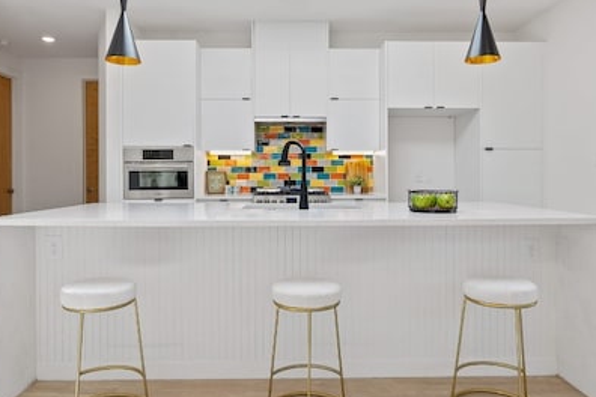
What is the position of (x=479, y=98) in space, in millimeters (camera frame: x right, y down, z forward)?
(1726, -963, 4173)

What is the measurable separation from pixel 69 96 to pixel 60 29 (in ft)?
4.30

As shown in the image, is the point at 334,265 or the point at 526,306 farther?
the point at 334,265

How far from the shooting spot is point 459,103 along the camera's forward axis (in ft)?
13.7

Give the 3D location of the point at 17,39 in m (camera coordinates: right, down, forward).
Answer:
(-3.13, -1.77, 4.74)

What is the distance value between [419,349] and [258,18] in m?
3.23

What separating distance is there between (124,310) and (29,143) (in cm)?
430

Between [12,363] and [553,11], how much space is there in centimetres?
486

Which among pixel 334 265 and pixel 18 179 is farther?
pixel 18 179

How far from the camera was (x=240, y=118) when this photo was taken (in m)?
4.24

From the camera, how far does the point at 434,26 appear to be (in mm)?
4396

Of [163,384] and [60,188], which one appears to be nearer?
[163,384]

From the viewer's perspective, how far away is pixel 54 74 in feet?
18.0

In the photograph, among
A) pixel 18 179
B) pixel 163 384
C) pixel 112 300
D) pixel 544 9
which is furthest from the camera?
pixel 18 179

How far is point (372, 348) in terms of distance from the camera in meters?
2.41

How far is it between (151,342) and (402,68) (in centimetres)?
321

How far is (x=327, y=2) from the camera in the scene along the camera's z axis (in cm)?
373

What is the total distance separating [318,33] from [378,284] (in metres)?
2.76

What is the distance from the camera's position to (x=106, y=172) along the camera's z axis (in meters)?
4.16

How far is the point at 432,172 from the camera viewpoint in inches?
185

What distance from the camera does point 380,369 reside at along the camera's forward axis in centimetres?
241

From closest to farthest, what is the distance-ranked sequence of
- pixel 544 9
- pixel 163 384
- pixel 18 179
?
pixel 163 384 → pixel 544 9 → pixel 18 179

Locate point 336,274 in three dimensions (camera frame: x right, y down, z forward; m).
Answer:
(0.20, 0.39, 2.35)
